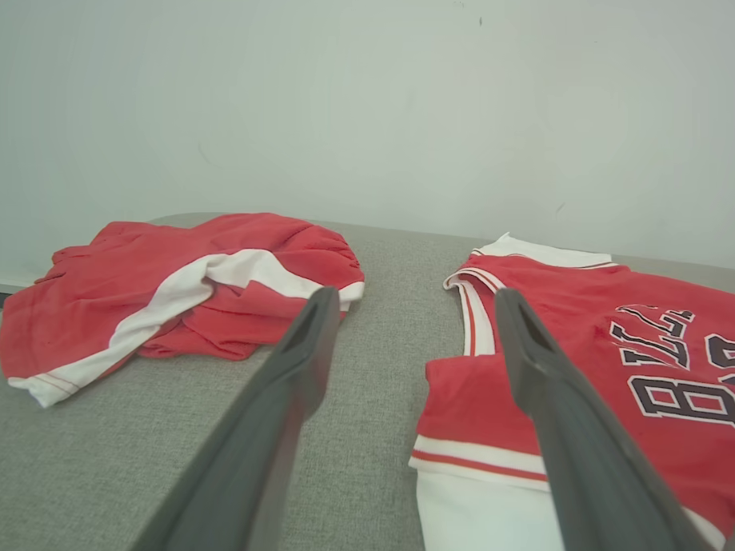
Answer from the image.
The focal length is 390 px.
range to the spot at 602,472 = 5.9 cm
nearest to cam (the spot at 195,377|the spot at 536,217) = the spot at 195,377
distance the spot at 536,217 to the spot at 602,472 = 63.0 cm
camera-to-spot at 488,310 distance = 31.1 cm
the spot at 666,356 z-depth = 25.5 cm
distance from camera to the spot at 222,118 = 60.9 cm
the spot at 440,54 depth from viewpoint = 53.8 cm
